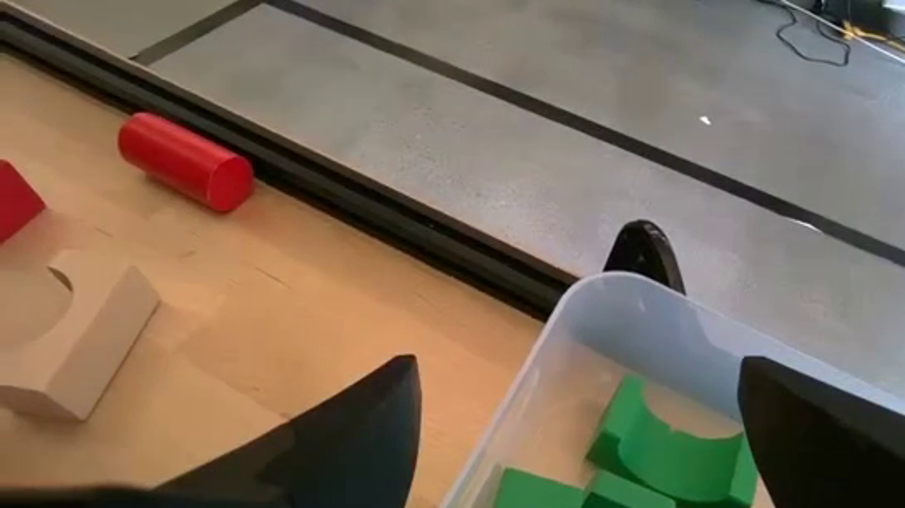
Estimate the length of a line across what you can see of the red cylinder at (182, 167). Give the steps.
Physical size ≈ 3.1 cm
Endpoints: (171, 188), (199, 135)
Size in the image = √((199 - 171)² + (188 - 135)²) = 60 px
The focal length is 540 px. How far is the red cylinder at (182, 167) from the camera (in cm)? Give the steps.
Depth = focal length × physical size / size in the image = 540 × 3.1 / 60 = 27.9 cm
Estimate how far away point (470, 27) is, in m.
2.005
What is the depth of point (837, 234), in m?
1.622
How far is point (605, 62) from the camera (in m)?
1.981
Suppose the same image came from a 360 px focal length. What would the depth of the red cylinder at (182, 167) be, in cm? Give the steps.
Depth = focal length × physical size / size in the image = 360 × 3.1 / 60 = 18.6 cm
